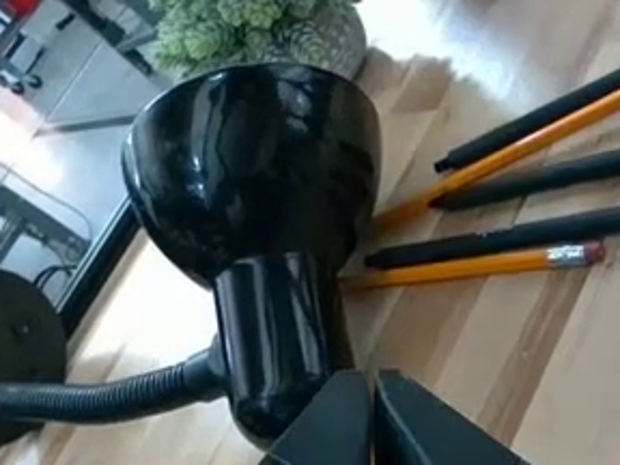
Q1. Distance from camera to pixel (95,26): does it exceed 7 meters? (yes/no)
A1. No

